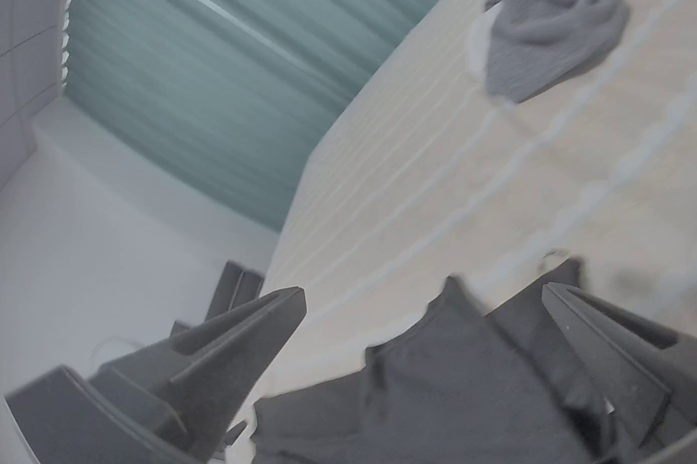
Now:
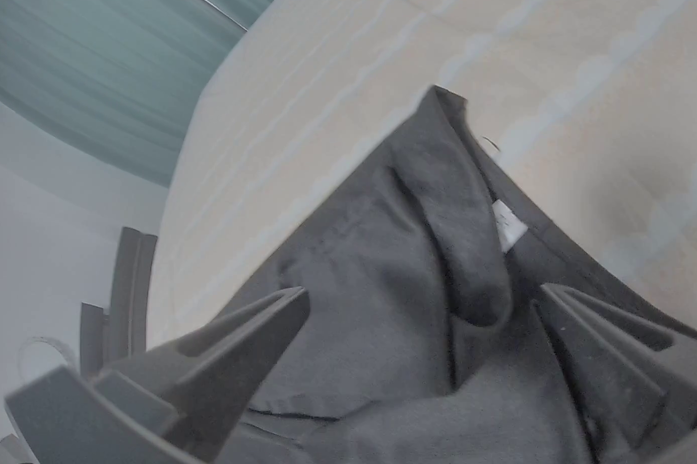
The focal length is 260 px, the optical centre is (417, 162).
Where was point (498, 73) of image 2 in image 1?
[614, 239]
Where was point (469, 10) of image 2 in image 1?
[581, 145]
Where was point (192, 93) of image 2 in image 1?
[299, 154]
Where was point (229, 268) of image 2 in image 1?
[335, 356]
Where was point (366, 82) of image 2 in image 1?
[477, 214]
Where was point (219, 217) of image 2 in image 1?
[327, 302]
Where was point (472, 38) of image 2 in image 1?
[587, 186]
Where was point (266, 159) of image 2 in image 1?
[377, 263]
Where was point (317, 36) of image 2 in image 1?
[421, 138]
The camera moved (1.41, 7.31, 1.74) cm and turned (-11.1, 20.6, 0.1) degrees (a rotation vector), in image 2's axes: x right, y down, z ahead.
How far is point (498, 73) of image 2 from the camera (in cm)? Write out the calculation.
Same point in image 1: (614, 239)
Lens distortion: too large to triangulate
Depth ≈ 15.6 cm
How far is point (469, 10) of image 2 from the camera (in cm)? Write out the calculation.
Same point in image 1: (581, 145)
Lens distortion: too large to triangulate
Depth ≈ 19.5 cm
